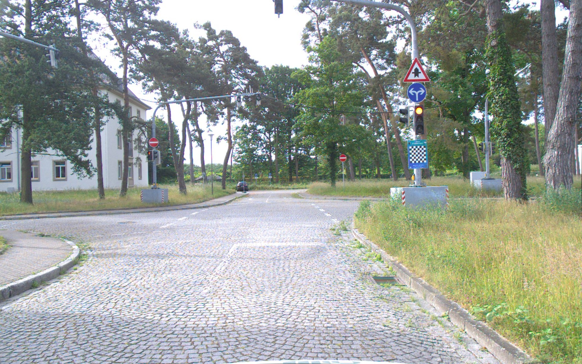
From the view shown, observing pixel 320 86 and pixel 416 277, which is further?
pixel 320 86

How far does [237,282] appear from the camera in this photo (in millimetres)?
7208

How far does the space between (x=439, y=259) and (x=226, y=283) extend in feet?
10.6

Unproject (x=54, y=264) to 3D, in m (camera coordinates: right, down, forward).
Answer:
(-4.70, 1.58, 9.52)

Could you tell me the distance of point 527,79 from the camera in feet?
73.6

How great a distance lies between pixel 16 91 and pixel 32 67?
1.50 metres

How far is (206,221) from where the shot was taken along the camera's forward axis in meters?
19.4

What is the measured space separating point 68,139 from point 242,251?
63.2ft

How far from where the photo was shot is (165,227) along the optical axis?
17198 millimetres

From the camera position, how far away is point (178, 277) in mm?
7859

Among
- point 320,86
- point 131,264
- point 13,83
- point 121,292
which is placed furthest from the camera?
point 320,86

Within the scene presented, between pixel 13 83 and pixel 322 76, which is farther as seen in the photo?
pixel 322 76

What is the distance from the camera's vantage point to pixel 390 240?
10.3 m

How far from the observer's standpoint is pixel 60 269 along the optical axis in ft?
29.9

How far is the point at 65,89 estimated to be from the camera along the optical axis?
31.7 m

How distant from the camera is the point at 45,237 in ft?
52.5

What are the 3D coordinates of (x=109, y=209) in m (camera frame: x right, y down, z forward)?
(-10.83, 1.68, 28.47)

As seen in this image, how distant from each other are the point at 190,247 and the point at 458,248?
21.1ft

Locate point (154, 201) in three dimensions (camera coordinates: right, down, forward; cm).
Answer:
(-908, 140, 3135)

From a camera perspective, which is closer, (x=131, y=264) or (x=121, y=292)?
(x=121, y=292)

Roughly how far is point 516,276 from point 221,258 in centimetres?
569

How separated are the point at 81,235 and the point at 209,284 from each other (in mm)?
11182

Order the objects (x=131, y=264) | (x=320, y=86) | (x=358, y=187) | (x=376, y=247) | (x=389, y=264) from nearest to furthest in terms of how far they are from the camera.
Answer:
(x=389, y=264) → (x=131, y=264) → (x=376, y=247) → (x=358, y=187) → (x=320, y=86)
